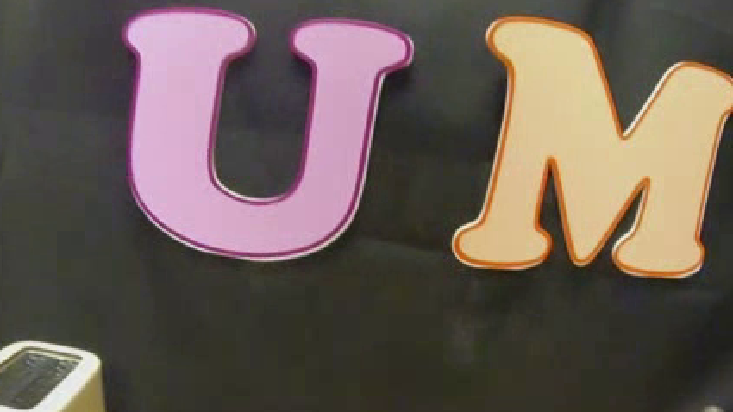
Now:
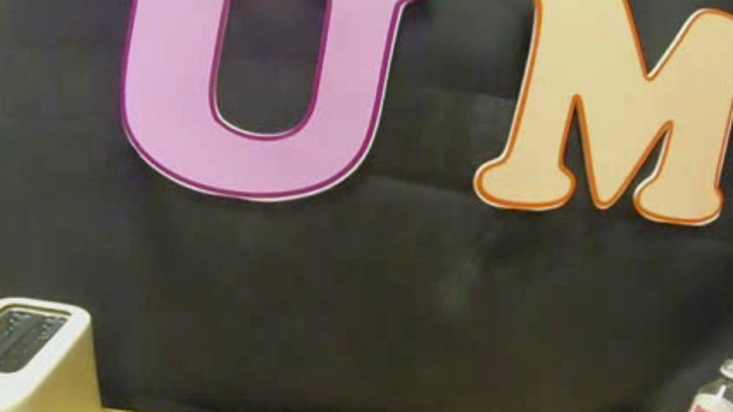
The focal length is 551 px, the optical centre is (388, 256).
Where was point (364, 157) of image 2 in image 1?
[350, 221]
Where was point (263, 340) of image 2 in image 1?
[259, 385]
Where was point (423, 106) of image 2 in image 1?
[406, 169]
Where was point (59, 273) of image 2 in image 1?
[72, 319]
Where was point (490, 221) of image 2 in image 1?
[473, 278]
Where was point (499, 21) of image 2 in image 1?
[477, 86]
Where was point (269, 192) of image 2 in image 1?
[264, 252]
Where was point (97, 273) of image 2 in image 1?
[107, 321]
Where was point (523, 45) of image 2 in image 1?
[497, 112]
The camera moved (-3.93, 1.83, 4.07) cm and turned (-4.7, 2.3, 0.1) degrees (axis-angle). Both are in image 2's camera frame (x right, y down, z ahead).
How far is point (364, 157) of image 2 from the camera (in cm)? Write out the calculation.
Match in image 1: (350, 221)
Lens distortion: too large to triangulate
Estimated depth ~ 52.1 cm
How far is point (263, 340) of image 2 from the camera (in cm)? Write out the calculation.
Match in image 1: (259, 385)
Lens distortion: too large to triangulate
Estimated depth ~ 57.5 cm
